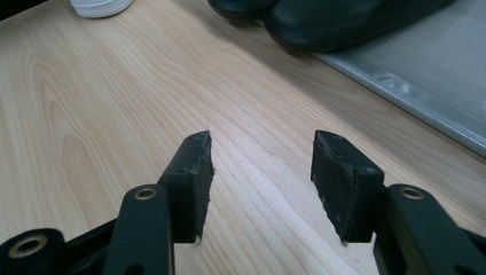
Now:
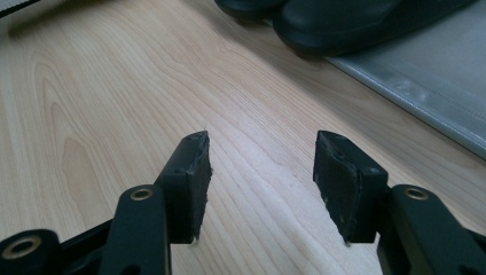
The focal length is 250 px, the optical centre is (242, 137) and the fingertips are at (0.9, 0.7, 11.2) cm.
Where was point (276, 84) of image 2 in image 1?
[268, 80]
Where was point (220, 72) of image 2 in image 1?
[215, 70]
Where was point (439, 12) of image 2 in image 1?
[420, 10]
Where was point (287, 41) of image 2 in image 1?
[277, 39]
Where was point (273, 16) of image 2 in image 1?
[264, 17]
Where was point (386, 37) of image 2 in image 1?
[371, 34]
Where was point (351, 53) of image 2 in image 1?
[338, 49]
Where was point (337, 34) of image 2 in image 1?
[325, 32]
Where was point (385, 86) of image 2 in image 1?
[371, 79]
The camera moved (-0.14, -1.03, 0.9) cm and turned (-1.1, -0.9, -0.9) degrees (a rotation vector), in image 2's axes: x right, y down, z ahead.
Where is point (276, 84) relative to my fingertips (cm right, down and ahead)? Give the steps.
Match in image 1: (268, 80)
Lens distortion: small
With the camera's turn undone = (268, 80) rotated by (1.1, 0.9, 0.9) degrees = (273, 75)
Disparity in y = 75 - 84 = -9 px, too small to triangulate
Estimated depth ≈ 22.8 cm
Right of the camera = (x - centre x) * depth / focal length = (276 - 242) * 22.8 / 250 = 3.1 cm
Down from the camera = (y - centre y) * depth / focal length = (84 - 137) * 22.8 / 250 = -4.8 cm
Offset = (right, down, depth) - fingertips = (3.1, -4.8, 22.8) - (0.9, 0.7, 11.2) = (2.2, -5.5, 11.6) cm
Between the fingers? no
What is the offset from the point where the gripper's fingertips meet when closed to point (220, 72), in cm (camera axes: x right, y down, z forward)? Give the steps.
Match in image 1: (215, 70)
Lens distortion: small
With the camera's turn undone = (215, 70) rotated by (1.1, 0.9, 0.9) degrees = (220, 65)
Disparity in y = 65 - 72 = -7 px, too small to triangulate
Estimated depth ≈ 24.7 cm
Right of the camera = (x - centre x) * depth / focal length = (220 - 242) * 24.7 / 250 = -2.2 cm
Down from the camera = (y - centre y) * depth / focal length = (72 - 137) * 24.7 / 250 = -6.4 cm
Offset = (right, down, depth) - fingertips = (-2.2, -6.4, 24.7) - (0.9, 0.7, 11.2) = (-3.1, -7.1, 13.5) cm
Between the fingers? no
